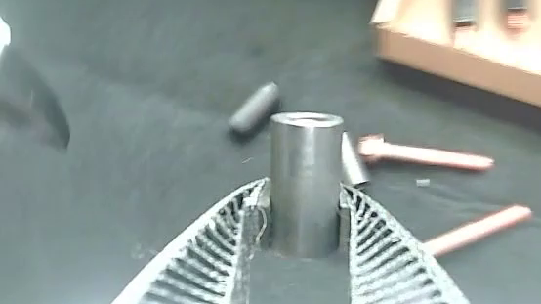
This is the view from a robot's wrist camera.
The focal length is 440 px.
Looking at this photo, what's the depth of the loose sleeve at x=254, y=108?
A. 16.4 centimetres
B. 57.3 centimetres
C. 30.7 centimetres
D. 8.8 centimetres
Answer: C
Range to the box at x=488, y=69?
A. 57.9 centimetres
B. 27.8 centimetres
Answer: B
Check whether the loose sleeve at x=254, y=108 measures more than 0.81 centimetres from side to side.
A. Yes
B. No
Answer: A
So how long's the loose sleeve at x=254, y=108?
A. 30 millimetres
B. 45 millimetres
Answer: B
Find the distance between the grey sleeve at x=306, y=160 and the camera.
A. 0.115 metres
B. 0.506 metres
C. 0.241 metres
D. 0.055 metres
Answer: A
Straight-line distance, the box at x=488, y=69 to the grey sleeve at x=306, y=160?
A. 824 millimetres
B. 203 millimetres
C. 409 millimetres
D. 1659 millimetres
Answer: B
